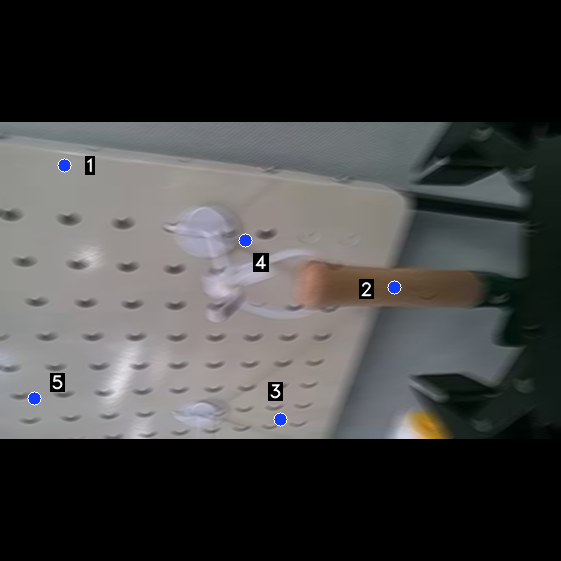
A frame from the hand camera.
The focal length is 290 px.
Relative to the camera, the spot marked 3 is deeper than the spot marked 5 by 0.064m.
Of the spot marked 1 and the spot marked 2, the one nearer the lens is the spot marked 2.
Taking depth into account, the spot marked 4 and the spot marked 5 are 0.209m apart.
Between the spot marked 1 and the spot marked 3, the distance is 0.269m.
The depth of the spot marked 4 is 0.187m.
